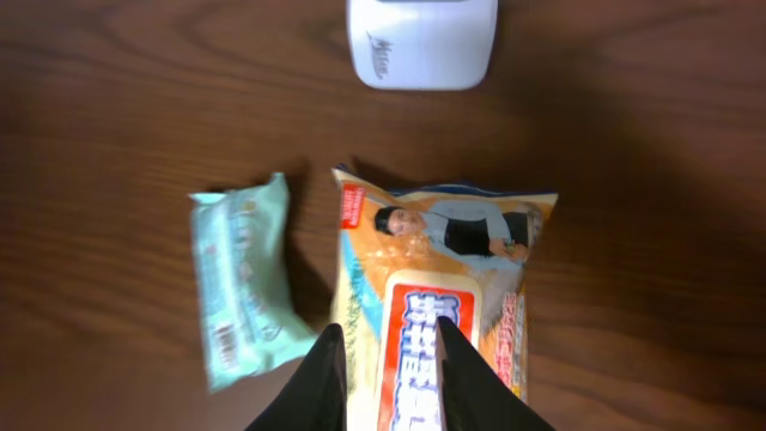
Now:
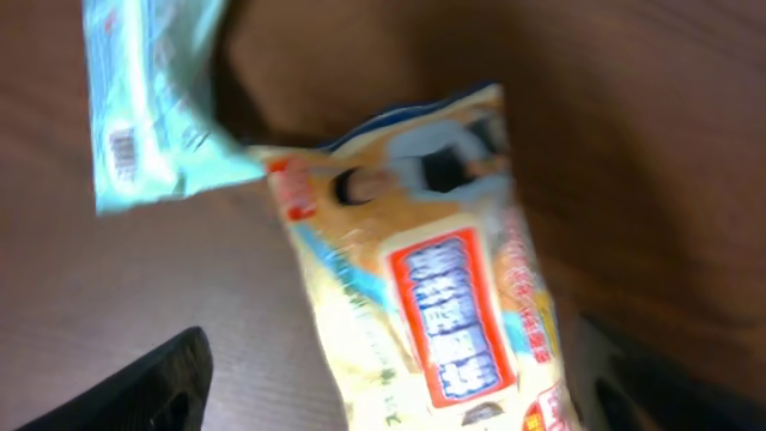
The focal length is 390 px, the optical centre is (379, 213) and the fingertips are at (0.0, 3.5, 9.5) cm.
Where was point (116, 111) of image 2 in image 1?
[218, 315]
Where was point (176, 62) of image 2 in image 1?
[253, 277]
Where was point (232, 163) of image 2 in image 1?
[302, 344]
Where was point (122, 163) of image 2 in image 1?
[225, 353]
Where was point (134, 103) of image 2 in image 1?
[229, 309]
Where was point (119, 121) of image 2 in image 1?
[221, 321]
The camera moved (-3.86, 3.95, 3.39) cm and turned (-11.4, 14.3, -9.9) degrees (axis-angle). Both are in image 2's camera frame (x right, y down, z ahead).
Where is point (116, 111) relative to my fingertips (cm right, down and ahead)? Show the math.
Same point in image 1: (218, 315)
Lens distortion: small
Without the rotation = (218, 315) rotated by (11.4, -14.3, 9.9) degrees = (84, 203)
Parallax in y = 203 - 111 = 92 px
Pixels from centre = 203 - 213 = -10 px
Depth = (focal length × move down - pixels from centre × move ahead) / parallax = (390 × 3.95 - (-10) × 3.39) / 92 = (1540.5 - (-33.9)) / 92 = 1574.4 / 92 = 17.1 cm
Right of the camera ≈ -11.7 cm
Down from the camera ≈ -4.5 cm
From the fingertips = (right, down, depth) - fingertips = (-11.7, -4.5, 17.1) - (0.0, 3.5, 9.5) = (-11.7, -8.0, 7.6) cm
If I closed now, would that point be between the fingertips? no
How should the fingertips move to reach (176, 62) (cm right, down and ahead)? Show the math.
Same point in image 1: (253, 277)
Lens distortion: small
Without the rotation = (253, 277) rotated by (11.4, -14.3, 9.9) degrees = (131, 168)
Parallax in y = 168 - 62 = 106 px
Pixels from centre = 168 - 213 = -45 px
Depth = (focal length × move down - pixels from centre × move ahead) / parallax = (390 × 3.95 - (-45) × 3.39) / 106 = (1540.5 - (-152.55)) / 106 = 1693.05 / 106 = 16.0 cm
Right of the camera = (x - centre x) × depth / focal length = (176 - 379) × 16.0 / 390 = -8.3 cm
Down from the camera = (y - centre y) × depth / focal length = (62 - 213) × 16.0 / 390 = -6.2 cm
From the fingertips = (right, down, depth) - fingertips = (-8.3, -6.2, 16.0) - (0.0, 3.5, 9.5) = (-8.3, -9.7, 6.5) cm
If I closed now, would that point be between the fingertips? no
